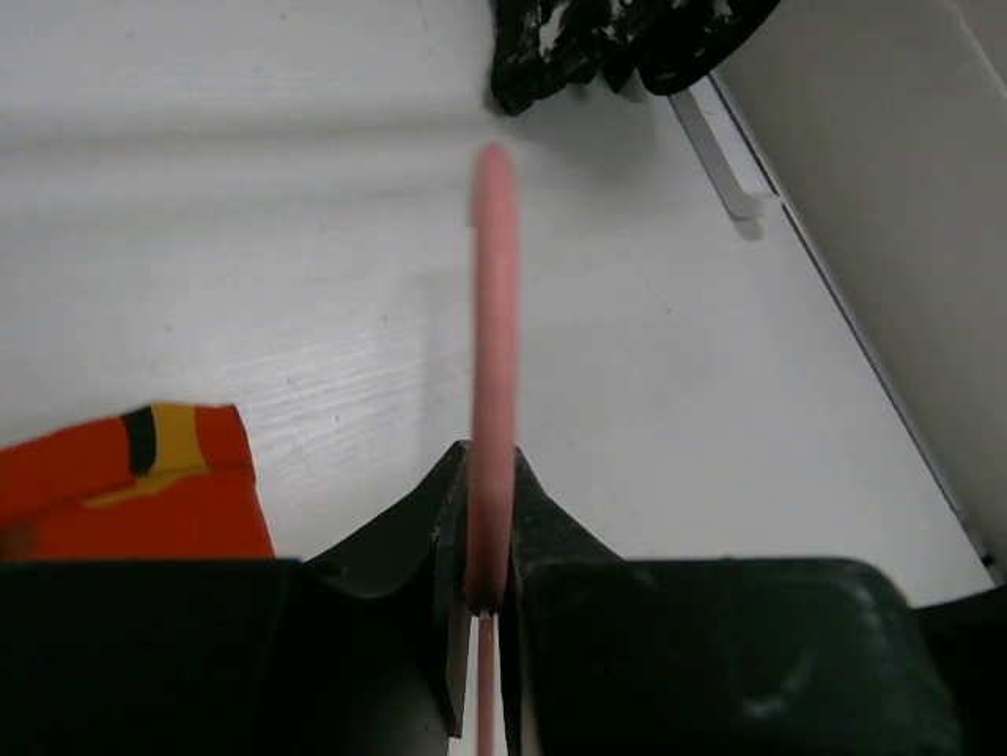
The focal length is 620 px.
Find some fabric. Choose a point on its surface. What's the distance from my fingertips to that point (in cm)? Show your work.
Where the fingertips would meet: at (483, 454), depth ≈ 14.9 cm
Fabric: at (554, 43), depth ≈ 36.7 cm
Ahead = object depth - fingertip depth = 36.7 - 14.9 = 21.8 cm
Right of the fingertips ≈ 3.4 cm
Down from the fingertips ≈ -22.2 cm
Distance = √(ahead² + right² + down²) = √(21.8² + 3.4² + (-22.2)²) = 31.3 cm
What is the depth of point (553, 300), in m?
0.37
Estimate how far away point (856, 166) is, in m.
0.51
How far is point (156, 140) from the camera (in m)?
0.30
